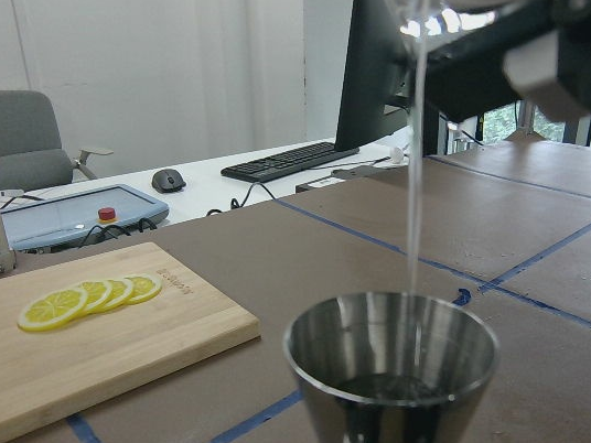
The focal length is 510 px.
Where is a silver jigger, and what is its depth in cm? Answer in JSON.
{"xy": [393, 384], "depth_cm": 17.8}
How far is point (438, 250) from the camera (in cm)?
64.5
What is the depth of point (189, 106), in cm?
273.5
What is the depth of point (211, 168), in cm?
141.7
